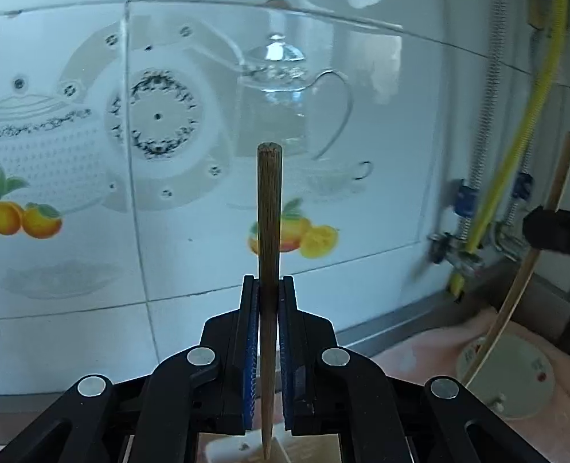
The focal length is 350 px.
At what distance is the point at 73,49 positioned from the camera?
18.7 cm

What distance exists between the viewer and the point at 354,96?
30.6 centimetres

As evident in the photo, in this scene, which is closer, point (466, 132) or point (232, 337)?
point (232, 337)

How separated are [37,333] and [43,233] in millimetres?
107

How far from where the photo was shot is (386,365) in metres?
0.470

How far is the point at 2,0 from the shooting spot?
0.142m

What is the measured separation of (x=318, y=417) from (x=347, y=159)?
0.289 metres

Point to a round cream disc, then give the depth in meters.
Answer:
(518, 377), 0.461 meters

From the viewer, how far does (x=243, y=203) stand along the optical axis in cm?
30.1

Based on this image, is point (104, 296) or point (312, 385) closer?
point (312, 385)

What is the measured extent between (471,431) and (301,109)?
27.4cm

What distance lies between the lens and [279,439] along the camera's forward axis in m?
0.287

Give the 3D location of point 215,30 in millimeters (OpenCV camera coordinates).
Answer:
(-50, -148, 227)

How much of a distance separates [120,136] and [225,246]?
0.438ft

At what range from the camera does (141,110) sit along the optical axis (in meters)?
0.230

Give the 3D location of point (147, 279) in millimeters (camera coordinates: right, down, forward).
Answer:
(-119, 43, 291)

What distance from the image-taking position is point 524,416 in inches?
15.69

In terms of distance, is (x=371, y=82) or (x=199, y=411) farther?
(x=371, y=82)
